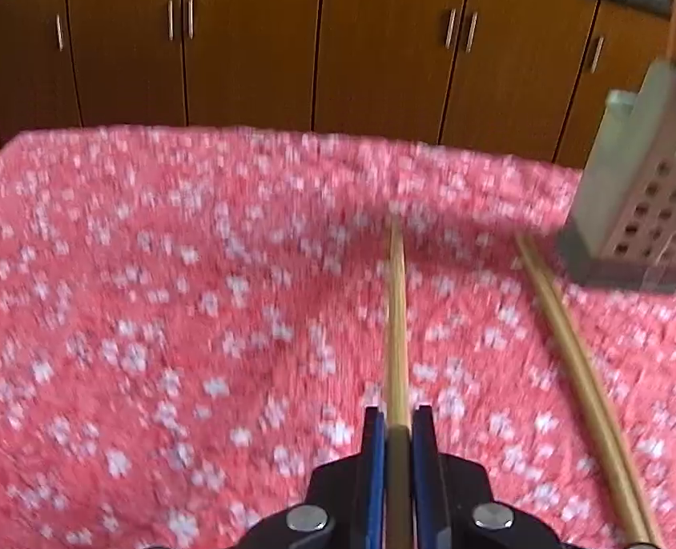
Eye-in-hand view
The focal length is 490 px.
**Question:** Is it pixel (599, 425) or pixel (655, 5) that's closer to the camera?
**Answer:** Pixel (599, 425)

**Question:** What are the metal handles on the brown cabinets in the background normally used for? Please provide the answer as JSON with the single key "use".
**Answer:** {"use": "opening and closing the cabinet doors"}

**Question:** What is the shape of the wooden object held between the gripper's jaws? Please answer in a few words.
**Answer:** Long, thin and tapered

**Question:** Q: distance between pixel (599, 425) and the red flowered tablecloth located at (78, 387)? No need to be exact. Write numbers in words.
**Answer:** Twenty-four centimetres

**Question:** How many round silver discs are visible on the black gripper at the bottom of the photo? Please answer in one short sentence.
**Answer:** There are two round silver discs visible on the gripper.

